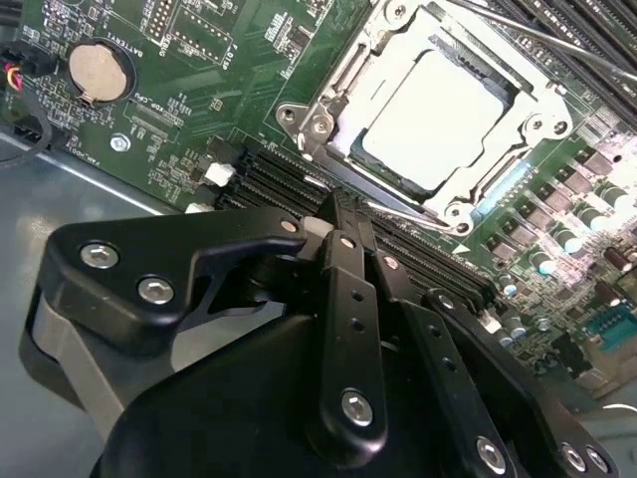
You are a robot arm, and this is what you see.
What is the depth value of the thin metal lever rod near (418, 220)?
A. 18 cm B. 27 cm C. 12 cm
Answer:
A
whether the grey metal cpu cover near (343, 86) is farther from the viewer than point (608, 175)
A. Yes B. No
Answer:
B
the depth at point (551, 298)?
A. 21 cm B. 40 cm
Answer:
A
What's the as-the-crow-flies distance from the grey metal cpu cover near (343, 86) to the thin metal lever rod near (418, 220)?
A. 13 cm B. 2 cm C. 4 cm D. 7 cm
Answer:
D
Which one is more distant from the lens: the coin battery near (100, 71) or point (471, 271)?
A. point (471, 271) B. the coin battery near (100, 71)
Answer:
A
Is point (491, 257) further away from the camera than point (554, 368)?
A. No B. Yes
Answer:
A
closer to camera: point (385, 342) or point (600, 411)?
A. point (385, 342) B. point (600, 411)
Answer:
A
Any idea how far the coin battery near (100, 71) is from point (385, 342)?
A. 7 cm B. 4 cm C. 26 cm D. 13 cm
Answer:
D
